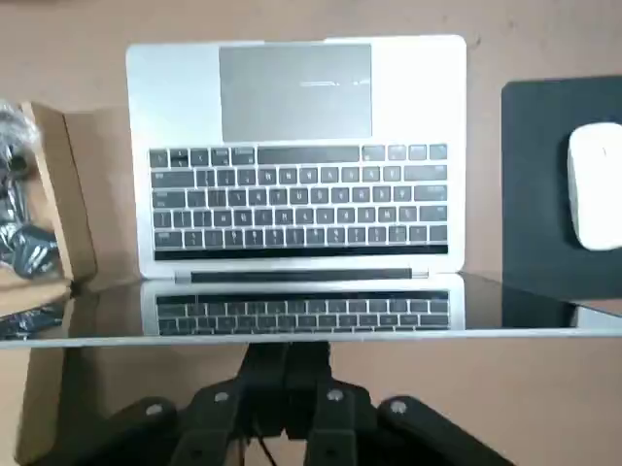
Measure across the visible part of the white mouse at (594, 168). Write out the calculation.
Actual size ≈ 11.3 cm
Edges: (594, 123), (594, 249)
Size in pixels = 249 − 123 = 126 px
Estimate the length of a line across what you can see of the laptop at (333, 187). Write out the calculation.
Actual size ≈ 30.5 cm
Edges: (135, 192), (463, 184)
Size in pixels = √((463 − 135)² + (192 − 184)²) = 328 px
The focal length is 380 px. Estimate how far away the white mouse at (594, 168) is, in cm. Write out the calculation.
Distance from the camera = focal length × actual size ÷ size in pixels = 380 × 11.3 ÷ 126 = 34.1 cm
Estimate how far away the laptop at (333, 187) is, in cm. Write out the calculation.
Distance from the camera = focal length × actual size ÷ size in pixels = 380 × 30.5 ÷ 328 = 35.3 cm
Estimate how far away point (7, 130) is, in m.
0.301
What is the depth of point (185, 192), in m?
0.350
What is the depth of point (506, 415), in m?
0.370
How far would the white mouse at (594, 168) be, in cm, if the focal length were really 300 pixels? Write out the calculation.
Distance from the camera = focal length × actual size ÷ size in pixels = 300 × 11.3 ÷ 126 = 26.9 cm
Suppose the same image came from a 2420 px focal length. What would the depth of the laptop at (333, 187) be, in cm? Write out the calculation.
Distance from the camera = focal length × actual size ÷ size in pixels = 2420 × 30.5 ÷ 328 = 225.0 cm
